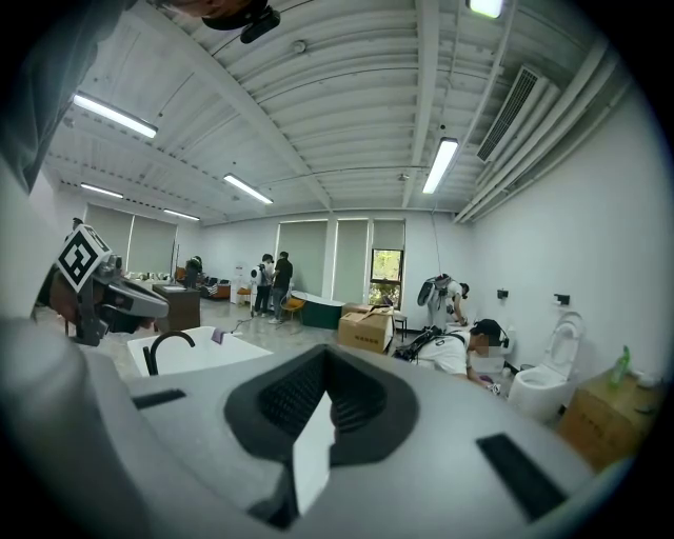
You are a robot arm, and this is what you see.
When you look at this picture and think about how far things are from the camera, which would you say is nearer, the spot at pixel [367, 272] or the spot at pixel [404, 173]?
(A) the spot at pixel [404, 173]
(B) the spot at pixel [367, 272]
(A)
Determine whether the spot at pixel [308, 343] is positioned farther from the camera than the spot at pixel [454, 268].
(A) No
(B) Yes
(A)
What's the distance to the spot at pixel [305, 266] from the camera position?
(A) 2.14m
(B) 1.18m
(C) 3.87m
(C)
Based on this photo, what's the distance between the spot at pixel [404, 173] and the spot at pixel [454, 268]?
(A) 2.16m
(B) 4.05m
(A)
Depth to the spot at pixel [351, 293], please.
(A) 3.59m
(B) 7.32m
(A)
